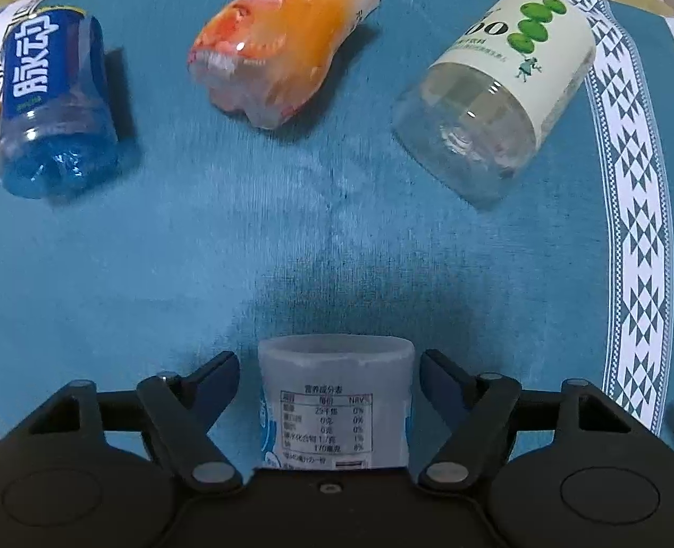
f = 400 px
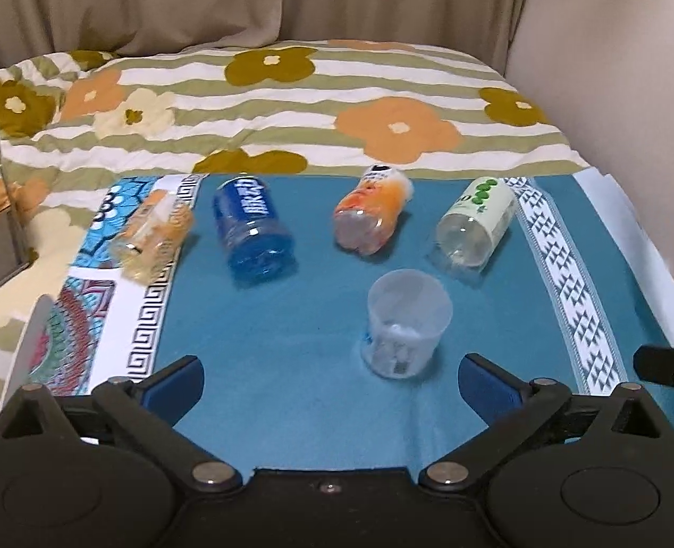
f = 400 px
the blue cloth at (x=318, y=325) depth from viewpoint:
35 cm
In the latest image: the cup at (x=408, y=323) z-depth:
29 cm
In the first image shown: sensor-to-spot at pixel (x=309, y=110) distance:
19 cm
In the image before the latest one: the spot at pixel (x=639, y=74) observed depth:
20 cm
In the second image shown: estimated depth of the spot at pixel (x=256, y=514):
5 cm
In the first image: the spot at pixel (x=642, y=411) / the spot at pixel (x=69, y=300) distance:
36 cm
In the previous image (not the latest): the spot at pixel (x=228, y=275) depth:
18 cm
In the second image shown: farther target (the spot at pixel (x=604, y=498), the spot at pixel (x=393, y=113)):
the spot at pixel (x=393, y=113)
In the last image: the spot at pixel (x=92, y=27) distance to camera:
108 cm
